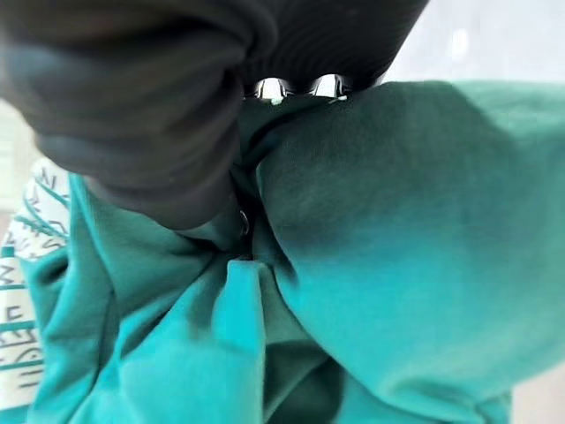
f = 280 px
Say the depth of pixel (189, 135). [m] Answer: 0.069 m
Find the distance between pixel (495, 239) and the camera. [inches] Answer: 3.3 in
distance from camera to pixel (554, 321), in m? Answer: 0.084 m
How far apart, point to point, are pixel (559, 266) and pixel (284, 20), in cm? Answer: 10.3 cm
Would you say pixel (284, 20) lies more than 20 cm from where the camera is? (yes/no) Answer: no
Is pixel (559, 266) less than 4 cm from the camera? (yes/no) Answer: no
